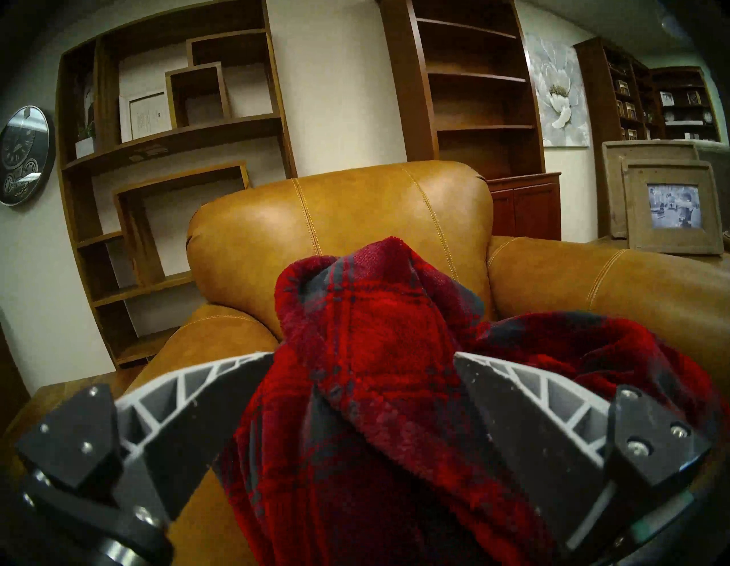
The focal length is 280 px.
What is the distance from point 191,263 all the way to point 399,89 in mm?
1575

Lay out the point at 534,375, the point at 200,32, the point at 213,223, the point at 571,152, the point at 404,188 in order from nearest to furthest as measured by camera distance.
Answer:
1. the point at 534,375
2. the point at 213,223
3. the point at 404,188
4. the point at 200,32
5. the point at 571,152

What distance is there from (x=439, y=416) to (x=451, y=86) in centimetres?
198.2

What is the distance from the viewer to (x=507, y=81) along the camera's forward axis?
1.551m

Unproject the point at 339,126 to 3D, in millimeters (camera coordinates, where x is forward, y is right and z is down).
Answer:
(1551, -136, -896)

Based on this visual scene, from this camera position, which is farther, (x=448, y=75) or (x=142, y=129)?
(x=448, y=75)

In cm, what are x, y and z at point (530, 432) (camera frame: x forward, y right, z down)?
(6.6, 4.4, 4.0)

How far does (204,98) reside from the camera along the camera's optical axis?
130.0 cm

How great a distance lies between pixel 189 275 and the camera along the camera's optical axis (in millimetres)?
1292

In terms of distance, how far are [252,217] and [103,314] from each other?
119.9 centimetres

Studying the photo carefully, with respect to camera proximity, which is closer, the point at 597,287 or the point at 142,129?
the point at 597,287

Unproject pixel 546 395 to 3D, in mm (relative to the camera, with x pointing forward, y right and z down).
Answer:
(70, 51, 31)

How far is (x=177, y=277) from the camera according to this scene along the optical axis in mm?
1296

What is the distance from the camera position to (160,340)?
1.333 meters

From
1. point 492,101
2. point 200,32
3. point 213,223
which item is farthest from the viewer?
point 492,101

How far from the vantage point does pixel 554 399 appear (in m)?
0.070

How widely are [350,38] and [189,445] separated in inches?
80.05

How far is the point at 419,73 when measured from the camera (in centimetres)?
134.0

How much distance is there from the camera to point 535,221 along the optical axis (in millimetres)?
1633

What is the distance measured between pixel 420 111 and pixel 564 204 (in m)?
1.751

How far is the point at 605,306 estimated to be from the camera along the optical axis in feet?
1.382

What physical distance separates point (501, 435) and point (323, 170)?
1.671m

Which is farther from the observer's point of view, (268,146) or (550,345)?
(268,146)
